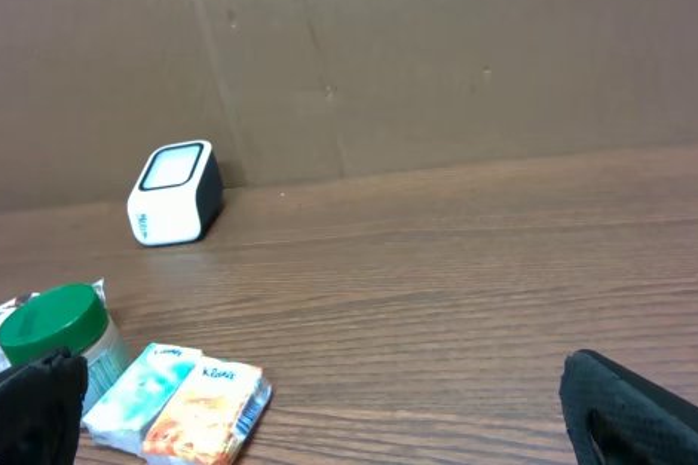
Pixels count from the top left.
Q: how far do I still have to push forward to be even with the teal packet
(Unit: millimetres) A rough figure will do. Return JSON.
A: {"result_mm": 148}
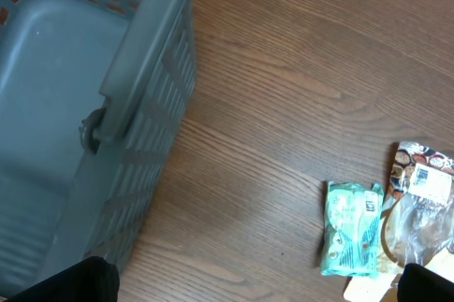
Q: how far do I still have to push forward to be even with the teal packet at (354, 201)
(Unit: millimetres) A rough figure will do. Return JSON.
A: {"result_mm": 261}
